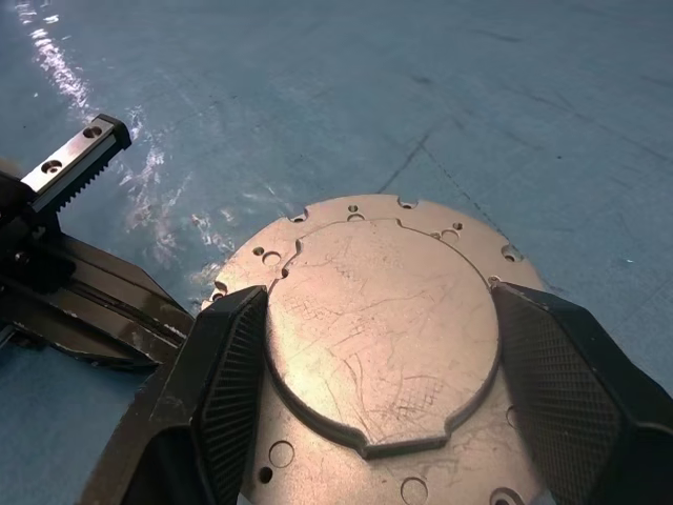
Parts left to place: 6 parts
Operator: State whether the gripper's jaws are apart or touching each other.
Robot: The jaws are apart.
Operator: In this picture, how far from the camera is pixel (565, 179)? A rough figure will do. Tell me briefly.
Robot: The distance from the camera to pixel (565, 179) is 19 centimetres.
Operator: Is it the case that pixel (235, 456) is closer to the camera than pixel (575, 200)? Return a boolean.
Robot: true
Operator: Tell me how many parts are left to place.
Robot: There are 6 parts left to place.
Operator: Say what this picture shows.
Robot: A round, scratched metal piece sits between two black ribbed gripper fingers, above a blue surface.
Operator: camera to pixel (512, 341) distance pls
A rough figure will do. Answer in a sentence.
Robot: The estimated depth of pixel (512, 341) from the camera is 9 centimetres.
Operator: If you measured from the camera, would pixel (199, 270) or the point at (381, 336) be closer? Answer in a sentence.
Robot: Of the two, pixel (199, 270) and the point at (381, 336), the one nearest the camera is the point at (381, 336).
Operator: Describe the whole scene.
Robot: Two dark gripper fingers with ribbed pads stand on either side of a round metal piece that has a raised, scratched centre and holes around its rim. A metal rail with a toothed edge juts out at the left. Behind everything is a scuffed blue surface with light glinting off it.
